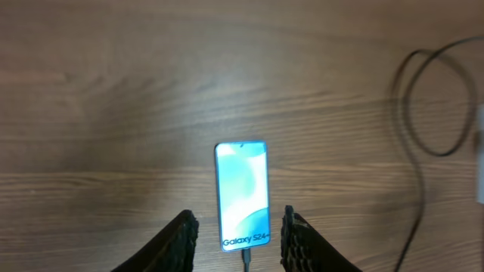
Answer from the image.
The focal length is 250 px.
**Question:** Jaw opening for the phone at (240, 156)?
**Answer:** Looks like 7 cm.

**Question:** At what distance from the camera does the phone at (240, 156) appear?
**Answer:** The camera is 35 cm from the phone at (240, 156).

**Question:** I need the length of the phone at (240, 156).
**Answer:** Somewhere around 16 cm.

